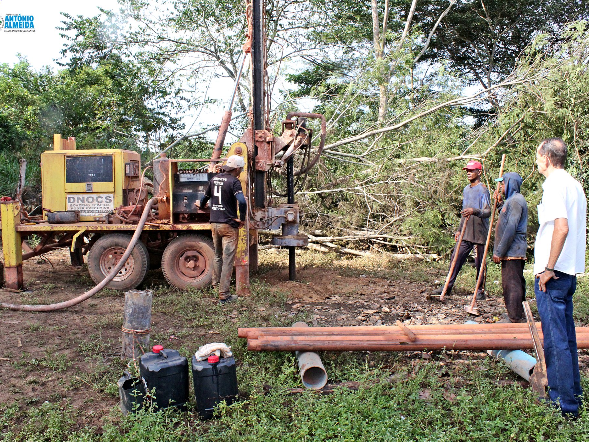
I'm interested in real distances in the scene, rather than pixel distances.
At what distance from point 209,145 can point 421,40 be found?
10.7m

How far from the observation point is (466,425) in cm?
321

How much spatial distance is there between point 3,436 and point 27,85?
1891cm

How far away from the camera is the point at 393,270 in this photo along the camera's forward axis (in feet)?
29.2

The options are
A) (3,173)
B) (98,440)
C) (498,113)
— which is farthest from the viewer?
(3,173)

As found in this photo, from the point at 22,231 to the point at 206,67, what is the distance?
10.7m

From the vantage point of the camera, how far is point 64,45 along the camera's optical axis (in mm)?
16847

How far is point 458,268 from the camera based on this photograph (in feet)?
22.5

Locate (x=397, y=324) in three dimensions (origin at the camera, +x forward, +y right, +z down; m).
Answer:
(4.57, 1.00, 1.00)

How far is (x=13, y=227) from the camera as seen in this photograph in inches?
275

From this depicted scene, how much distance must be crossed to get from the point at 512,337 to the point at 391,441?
180cm

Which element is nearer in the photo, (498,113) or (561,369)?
(561,369)

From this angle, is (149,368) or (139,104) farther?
(139,104)

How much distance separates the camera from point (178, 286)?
723cm

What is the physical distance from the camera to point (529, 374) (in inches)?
158

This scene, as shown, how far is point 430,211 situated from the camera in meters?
9.11

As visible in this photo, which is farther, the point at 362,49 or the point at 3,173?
the point at 362,49

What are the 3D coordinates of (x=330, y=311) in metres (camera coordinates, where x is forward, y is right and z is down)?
(6.25, 0.48, 1.20)

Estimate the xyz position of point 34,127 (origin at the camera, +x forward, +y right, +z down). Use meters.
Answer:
(17.76, -9.71, -3.51)

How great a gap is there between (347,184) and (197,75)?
339 inches

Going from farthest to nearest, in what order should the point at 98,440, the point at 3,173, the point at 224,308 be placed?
the point at 3,173
the point at 224,308
the point at 98,440

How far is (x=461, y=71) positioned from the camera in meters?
21.5

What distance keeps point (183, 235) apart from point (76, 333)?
93.3 inches
